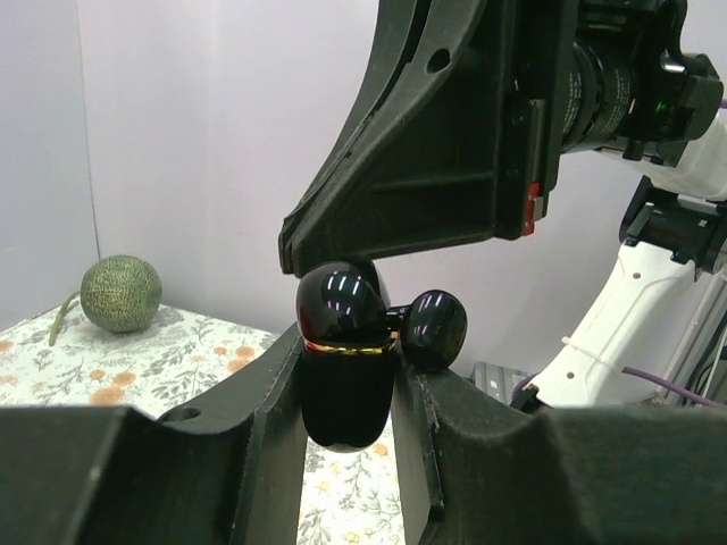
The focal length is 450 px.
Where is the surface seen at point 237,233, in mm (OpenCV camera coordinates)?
(-204, -76, 780)

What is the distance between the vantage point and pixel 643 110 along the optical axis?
23.4cm

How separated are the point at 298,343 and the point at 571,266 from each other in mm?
653

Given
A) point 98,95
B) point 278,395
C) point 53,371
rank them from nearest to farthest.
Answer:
point 278,395
point 53,371
point 98,95

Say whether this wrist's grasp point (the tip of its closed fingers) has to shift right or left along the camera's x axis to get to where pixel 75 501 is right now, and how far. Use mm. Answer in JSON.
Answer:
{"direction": "left", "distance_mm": 18}

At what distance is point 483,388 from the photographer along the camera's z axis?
0.706 m

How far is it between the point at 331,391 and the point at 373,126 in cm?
8.7

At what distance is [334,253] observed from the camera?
14.2 centimetres

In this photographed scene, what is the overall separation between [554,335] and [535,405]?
1.034 feet

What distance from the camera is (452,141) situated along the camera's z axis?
159 mm

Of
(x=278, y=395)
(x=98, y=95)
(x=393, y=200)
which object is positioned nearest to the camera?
(x=278, y=395)

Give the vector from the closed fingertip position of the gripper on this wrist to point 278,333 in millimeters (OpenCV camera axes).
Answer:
(-131, 81, 628)

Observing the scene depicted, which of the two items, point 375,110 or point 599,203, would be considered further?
point 599,203

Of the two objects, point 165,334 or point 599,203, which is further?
point 165,334

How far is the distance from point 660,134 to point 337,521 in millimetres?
437

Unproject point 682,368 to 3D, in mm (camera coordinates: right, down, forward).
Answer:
(492, 138, 662)

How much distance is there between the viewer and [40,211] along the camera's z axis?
73.0 centimetres

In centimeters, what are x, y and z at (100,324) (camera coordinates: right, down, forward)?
(-38.9, 7.3, 67.6)

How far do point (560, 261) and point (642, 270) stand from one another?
243 mm

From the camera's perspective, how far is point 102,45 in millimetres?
714

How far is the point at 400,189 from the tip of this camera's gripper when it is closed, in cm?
5.1

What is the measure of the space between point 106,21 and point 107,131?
0.563 feet

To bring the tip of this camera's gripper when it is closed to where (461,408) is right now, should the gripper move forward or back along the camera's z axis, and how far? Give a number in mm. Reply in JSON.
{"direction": "back", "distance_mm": 72}

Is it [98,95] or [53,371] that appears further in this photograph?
[98,95]

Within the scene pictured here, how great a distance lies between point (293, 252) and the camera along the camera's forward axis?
0.136 meters

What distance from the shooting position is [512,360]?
0.754 meters

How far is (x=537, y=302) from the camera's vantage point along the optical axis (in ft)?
2.317
